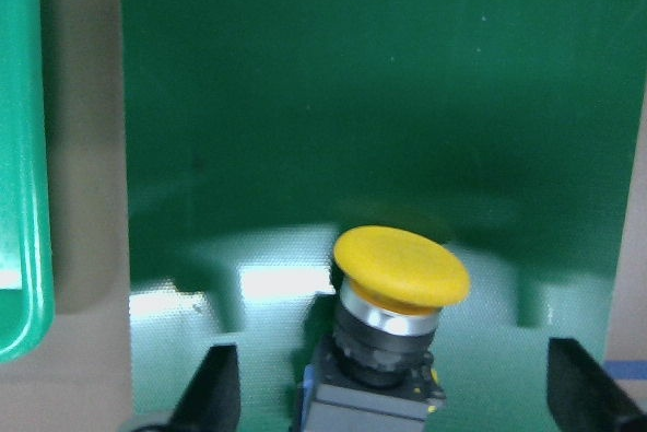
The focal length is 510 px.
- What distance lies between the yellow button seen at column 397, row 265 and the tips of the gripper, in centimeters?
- 3.9 cm
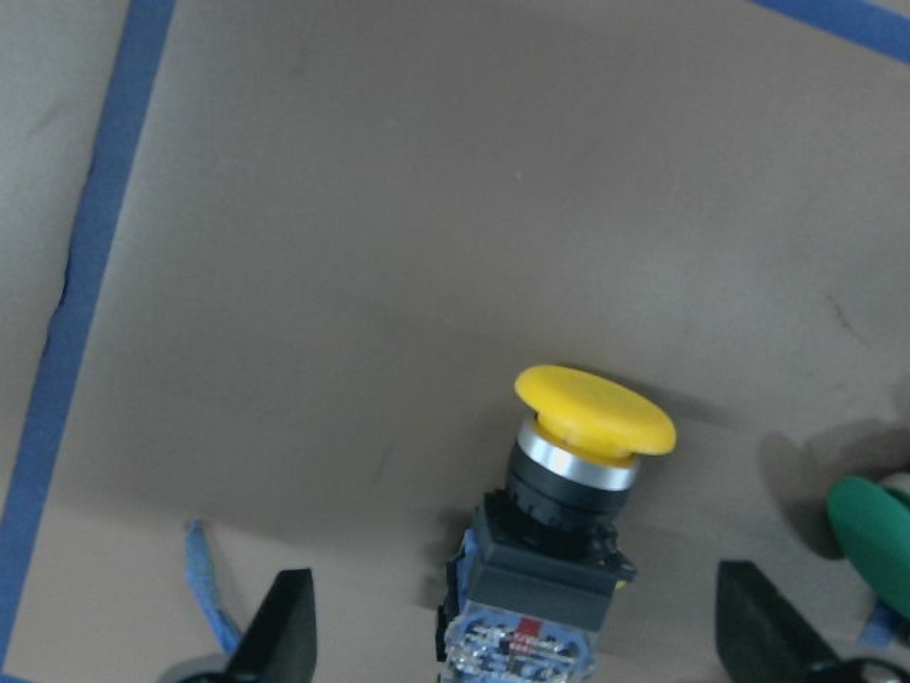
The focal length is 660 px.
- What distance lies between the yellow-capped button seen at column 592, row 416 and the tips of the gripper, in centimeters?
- 4.8 cm
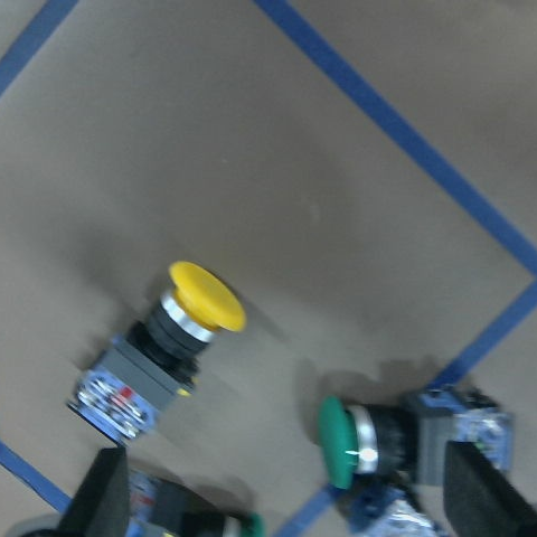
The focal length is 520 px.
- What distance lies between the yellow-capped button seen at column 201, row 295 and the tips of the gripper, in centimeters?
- 7.3 cm
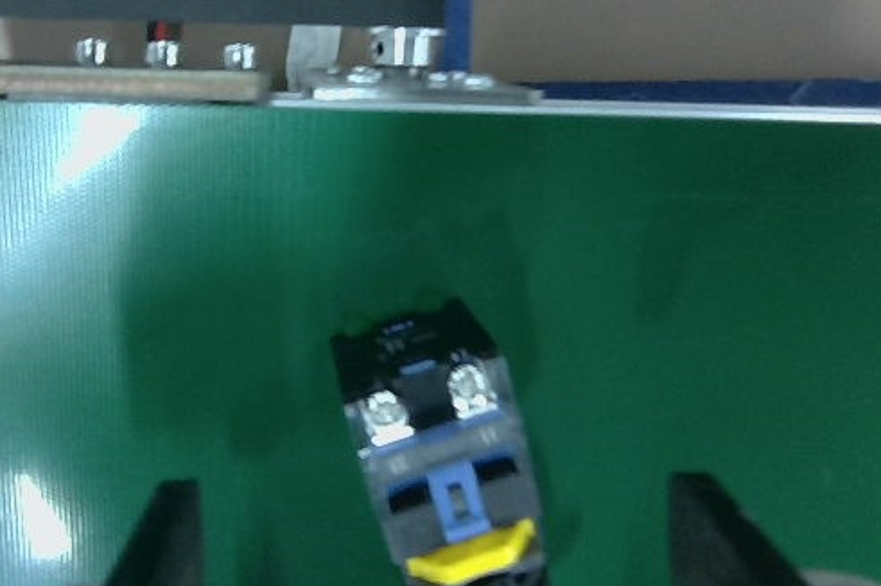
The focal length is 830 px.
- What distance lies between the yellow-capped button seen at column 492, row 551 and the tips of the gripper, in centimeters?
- 1.5 cm
